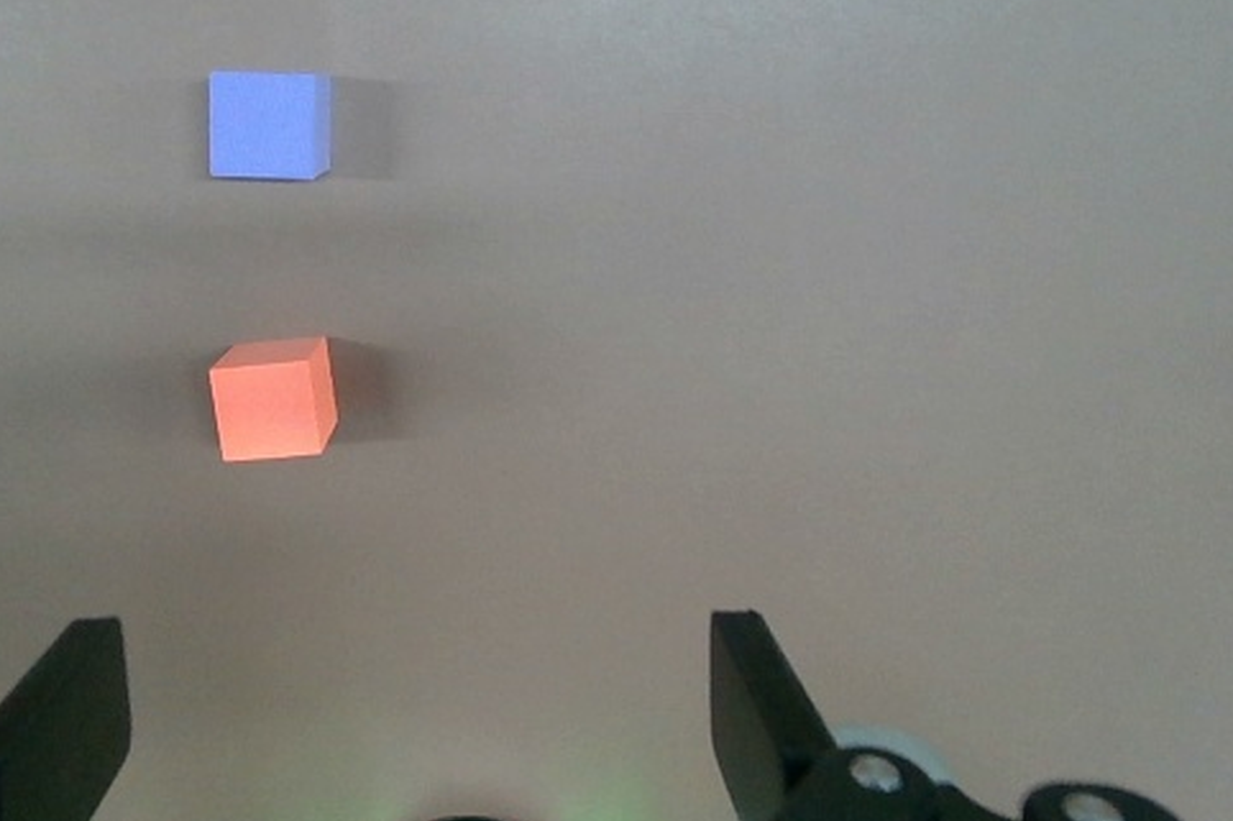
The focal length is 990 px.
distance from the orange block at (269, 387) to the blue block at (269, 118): 16.1 cm
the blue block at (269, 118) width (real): 6.7 cm
